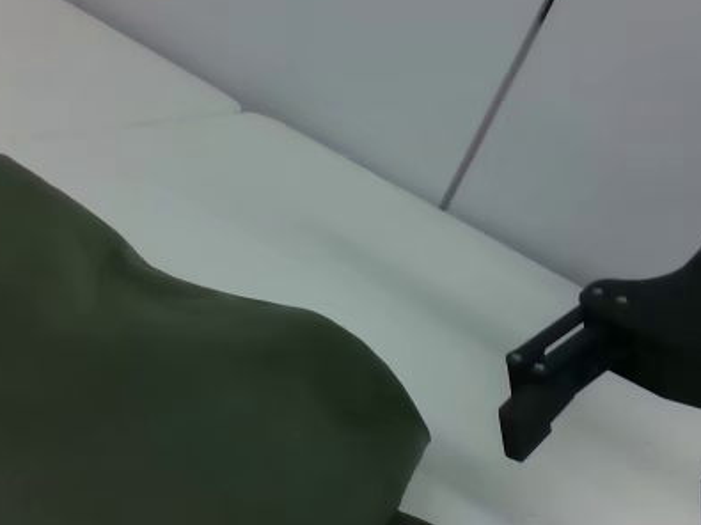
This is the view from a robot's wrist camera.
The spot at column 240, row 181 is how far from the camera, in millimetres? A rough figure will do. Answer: ~737 millimetres.
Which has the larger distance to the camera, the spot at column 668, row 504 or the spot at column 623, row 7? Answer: The spot at column 623, row 7.
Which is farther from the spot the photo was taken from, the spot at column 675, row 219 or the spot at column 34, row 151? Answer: The spot at column 675, row 219.
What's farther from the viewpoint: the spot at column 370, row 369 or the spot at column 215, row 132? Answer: The spot at column 215, row 132.
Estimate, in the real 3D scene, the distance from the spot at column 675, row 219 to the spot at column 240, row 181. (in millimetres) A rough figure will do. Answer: ~331 millimetres.
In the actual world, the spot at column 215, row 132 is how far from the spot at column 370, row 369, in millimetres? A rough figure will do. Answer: ~374 millimetres.
